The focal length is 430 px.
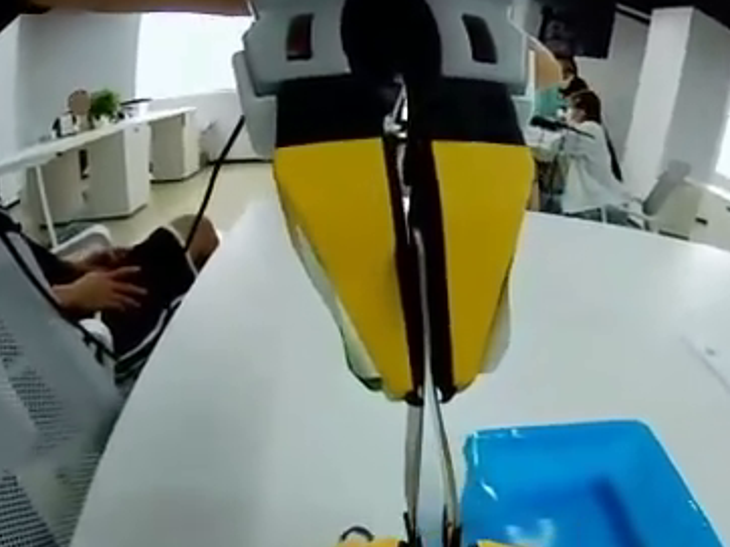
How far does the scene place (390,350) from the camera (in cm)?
6.8

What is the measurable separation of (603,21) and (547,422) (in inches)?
73.47

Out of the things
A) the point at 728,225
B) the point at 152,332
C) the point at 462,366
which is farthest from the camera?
the point at 728,225

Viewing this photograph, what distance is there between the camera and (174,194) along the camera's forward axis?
352.1 cm

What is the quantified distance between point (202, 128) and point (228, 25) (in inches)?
45.21

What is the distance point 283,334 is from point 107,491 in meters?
0.206

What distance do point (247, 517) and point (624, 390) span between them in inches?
12.69

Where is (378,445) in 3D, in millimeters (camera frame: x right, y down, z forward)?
(6, 111, 262)

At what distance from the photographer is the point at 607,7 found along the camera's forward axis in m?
1.386

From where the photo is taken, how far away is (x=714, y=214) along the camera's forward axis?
8.417 ft

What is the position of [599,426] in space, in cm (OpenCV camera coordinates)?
(13.6, 8.7, 21.0)

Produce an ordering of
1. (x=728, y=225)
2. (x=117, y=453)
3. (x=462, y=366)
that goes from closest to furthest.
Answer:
1. (x=462, y=366)
2. (x=117, y=453)
3. (x=728, y=225)

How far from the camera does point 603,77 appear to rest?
12.237ft

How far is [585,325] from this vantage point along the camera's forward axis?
417mm

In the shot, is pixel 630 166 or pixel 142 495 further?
pixel 630 166

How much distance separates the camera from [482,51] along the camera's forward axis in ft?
0.318

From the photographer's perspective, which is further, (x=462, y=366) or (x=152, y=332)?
(x=152, y=332)

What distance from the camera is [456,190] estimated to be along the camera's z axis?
0.078 metres

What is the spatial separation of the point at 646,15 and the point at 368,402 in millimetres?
5250

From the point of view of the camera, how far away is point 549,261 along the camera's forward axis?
580 mm

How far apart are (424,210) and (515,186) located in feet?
0.060

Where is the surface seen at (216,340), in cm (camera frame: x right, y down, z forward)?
(-13.4, 5.4, 36.4)

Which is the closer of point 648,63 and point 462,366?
point 462,366
